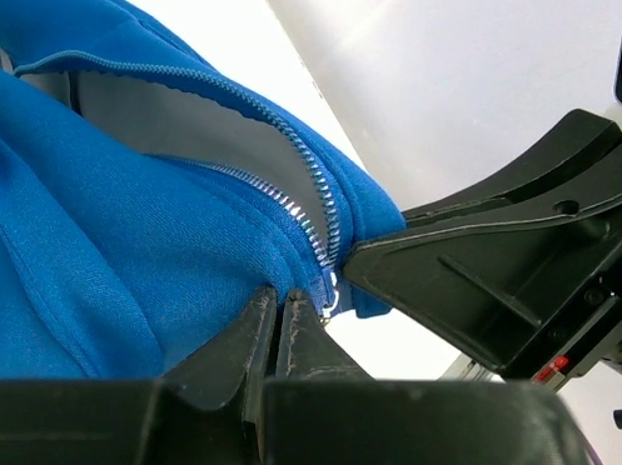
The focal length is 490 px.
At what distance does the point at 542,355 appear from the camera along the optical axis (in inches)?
7.23

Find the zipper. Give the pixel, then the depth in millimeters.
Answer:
(332, 216), 158 millimeters

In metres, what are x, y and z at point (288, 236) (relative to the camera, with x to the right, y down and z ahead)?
(-0.007, 0.001, 0.151)

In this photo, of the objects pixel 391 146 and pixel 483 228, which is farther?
pixel 391 146

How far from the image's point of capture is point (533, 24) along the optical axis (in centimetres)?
56.1

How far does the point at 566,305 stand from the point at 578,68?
0.469 m

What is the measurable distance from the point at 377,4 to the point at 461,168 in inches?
9.68

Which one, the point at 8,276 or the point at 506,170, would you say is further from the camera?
the point at 506,170

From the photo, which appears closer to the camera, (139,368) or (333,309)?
(139,368)

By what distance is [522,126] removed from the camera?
59.8 cm

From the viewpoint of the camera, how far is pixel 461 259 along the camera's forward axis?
175 mm

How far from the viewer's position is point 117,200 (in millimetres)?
157

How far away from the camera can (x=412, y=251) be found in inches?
6.61

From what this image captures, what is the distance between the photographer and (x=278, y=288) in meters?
0.143

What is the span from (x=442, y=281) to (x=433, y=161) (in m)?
0.526

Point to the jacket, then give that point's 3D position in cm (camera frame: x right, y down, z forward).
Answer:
(60, 253), at (-7.5, 0.6, 14.6)

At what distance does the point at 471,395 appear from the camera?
3.4 centimetres

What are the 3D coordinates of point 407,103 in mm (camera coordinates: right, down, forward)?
(131, -176, 673)

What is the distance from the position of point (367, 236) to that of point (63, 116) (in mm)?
124
